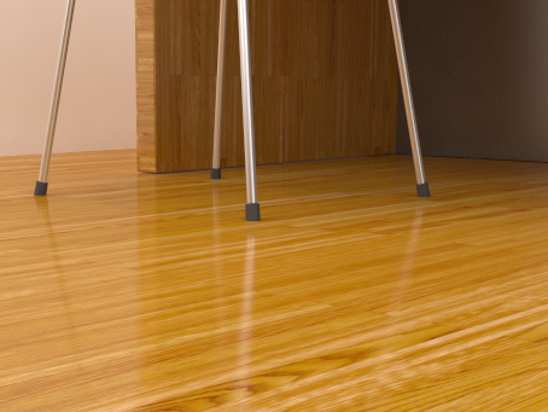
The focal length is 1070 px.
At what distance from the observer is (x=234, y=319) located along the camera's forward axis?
73 centimetres

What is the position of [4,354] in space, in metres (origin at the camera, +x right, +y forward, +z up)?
(-0.16, 0.62, -0.09)

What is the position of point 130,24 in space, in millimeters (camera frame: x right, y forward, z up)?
(-340, 2562, 427)

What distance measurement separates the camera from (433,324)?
0.72m

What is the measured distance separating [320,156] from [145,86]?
0.48 m

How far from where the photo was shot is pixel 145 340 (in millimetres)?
664

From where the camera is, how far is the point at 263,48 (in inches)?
80.8

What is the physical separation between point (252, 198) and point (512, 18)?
114cm

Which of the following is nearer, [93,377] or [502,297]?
[93,377]

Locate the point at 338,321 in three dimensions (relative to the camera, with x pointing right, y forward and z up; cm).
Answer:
(4, 72, -8)

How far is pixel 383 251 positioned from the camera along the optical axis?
1.03 meters

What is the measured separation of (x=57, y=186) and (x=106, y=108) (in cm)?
90

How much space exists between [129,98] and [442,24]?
0.75m

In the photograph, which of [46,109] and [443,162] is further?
[46,109]

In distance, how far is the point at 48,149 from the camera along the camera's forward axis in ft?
4.95

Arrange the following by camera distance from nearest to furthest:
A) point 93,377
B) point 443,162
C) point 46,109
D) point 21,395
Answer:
point 21,395, point 93,377, point 443,162, point 46,109

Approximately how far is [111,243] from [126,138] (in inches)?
60.4

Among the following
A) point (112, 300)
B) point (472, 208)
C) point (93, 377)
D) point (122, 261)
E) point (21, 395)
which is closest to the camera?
point (21, 395)

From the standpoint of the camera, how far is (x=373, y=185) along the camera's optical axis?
1690 mm

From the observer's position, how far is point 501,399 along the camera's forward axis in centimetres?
55

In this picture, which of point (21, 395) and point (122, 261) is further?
point (122, 261)

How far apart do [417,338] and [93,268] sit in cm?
35

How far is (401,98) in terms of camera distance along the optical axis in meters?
2.39
